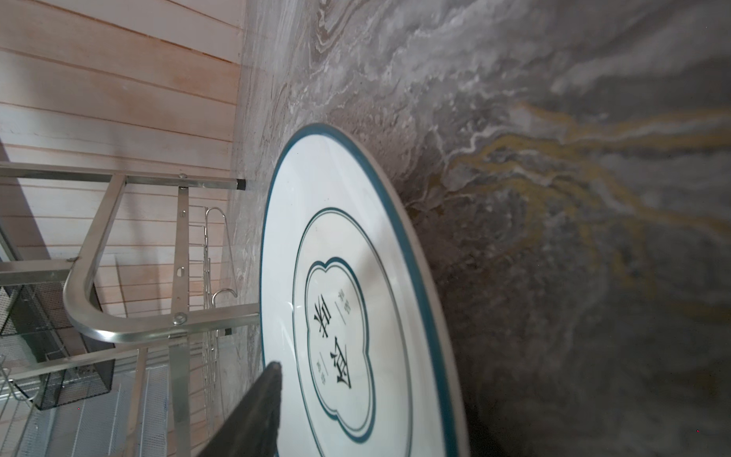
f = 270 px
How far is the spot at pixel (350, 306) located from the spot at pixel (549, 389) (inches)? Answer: 3.1 in
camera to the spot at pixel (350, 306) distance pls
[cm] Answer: 12.6 cm
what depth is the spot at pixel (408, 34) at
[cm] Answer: 10.5 cm
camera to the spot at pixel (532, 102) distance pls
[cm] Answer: 6.9 cm
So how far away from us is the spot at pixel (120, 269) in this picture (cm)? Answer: 60.8 cm
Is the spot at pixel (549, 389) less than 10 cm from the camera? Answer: Yes
